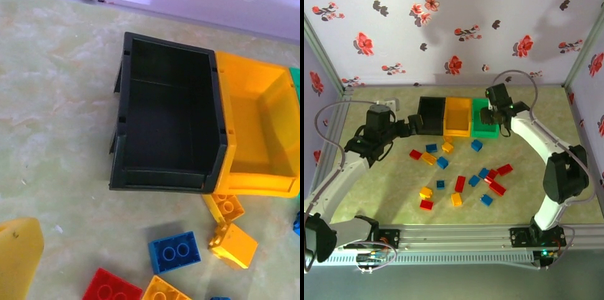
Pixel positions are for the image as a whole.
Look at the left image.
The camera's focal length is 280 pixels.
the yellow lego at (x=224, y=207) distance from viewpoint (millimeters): 337
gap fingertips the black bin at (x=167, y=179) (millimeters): 219
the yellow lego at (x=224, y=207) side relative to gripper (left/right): right
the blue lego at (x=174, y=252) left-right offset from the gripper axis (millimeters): left by 8
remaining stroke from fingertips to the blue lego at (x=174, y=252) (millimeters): 124
